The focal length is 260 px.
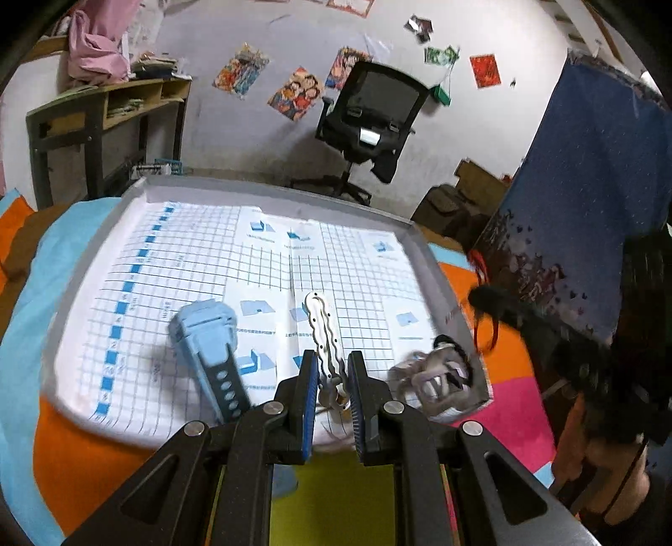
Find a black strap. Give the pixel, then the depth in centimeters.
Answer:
[224,390], 11.6 centimeters

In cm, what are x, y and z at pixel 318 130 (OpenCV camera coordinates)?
(-8.8, -99.8, 137.1)

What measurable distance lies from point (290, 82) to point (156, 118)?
993 millimetres

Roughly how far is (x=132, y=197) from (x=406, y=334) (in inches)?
12.27

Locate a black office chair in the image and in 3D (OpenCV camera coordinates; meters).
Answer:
(370, 122), at (0.208, -0.935, 1.189)

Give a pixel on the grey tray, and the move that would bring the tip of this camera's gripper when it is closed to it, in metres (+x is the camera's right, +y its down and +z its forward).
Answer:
(269, 193), offset (-0.070, -0.146, 0.139)

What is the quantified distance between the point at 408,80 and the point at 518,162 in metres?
2.05

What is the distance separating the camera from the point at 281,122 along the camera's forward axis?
153.3 centimetres

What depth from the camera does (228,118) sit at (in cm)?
140.9

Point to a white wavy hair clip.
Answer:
[321, 332]

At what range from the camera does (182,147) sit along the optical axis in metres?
1.44

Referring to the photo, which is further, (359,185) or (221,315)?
(359,185)

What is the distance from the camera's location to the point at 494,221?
1.01m

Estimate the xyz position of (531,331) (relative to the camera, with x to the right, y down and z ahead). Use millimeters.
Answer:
(100, 20, 102)

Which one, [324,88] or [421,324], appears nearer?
[421,324]

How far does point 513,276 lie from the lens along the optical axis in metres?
0.89

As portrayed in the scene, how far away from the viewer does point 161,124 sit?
124.2 centimetres

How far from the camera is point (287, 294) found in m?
0.22

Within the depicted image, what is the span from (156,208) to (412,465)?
0.30 metres

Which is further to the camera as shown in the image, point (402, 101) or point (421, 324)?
point (402, 101)

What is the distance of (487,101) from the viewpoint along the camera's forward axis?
1.53m
